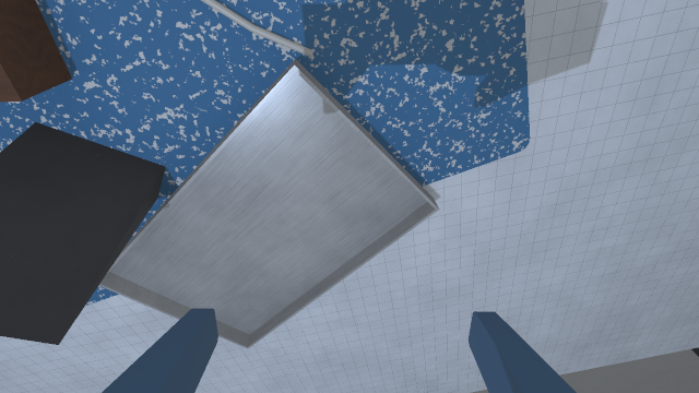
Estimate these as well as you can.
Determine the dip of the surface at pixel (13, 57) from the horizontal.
90 degrees

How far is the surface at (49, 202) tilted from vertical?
14 degrees

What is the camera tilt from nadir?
35 degrees

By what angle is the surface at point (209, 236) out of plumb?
90 degrees

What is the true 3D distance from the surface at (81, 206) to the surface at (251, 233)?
12.2 centimeters

